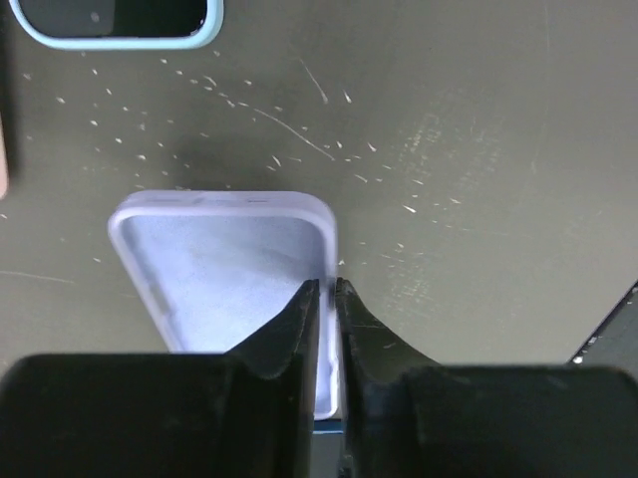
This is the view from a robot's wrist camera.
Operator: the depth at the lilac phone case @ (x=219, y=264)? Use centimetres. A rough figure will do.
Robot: 16 centimetres
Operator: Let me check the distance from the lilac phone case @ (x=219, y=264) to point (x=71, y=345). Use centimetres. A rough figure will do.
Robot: 13 centimetres
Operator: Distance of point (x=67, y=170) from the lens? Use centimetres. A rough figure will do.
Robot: 18 centimetres
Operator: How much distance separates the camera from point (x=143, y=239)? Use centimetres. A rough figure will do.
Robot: 15 centimetres
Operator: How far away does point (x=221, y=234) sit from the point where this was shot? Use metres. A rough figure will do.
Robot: 0.15 metres
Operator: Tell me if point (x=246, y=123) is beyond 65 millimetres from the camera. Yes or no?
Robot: yes
